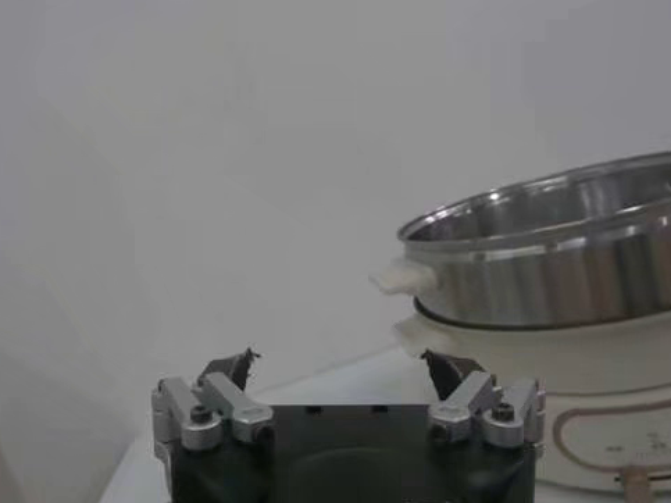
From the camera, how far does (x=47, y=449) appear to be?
2.167 ft

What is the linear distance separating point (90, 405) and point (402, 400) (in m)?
0.460

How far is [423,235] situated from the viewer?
482 millimetres

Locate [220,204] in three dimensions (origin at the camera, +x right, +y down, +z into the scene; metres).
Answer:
(-0.168, -0.067, 0.659)

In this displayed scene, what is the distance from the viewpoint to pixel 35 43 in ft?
1.891

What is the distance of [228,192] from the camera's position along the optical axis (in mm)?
658

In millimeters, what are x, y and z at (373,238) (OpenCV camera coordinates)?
(57, -20, 711)

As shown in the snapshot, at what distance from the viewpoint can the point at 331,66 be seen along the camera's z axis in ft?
2.159

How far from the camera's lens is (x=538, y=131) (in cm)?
72.9

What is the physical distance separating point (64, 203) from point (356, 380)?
0.488 m

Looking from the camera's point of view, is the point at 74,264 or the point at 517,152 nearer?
the point at 74,264

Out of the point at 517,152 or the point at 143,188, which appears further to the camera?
the point at 517,152

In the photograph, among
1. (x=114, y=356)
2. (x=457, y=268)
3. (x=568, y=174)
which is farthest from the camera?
(x=114, y=356)

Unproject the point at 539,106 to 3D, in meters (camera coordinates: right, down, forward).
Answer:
(0.317, -0.225, 0.723)

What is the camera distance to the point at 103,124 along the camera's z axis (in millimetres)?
609

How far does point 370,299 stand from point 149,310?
0.336 m

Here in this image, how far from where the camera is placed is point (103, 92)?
23.73 inches

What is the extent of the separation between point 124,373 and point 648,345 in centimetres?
64.6

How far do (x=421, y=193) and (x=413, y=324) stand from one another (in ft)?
1.153

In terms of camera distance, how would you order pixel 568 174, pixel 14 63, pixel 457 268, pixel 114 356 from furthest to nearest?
pixel 114 356 → pixel 14 63 → pixel 568 174 → pixel 457 268

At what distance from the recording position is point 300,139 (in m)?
0.666

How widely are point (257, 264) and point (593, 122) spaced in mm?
575

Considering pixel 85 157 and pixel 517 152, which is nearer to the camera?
pixel 85 157
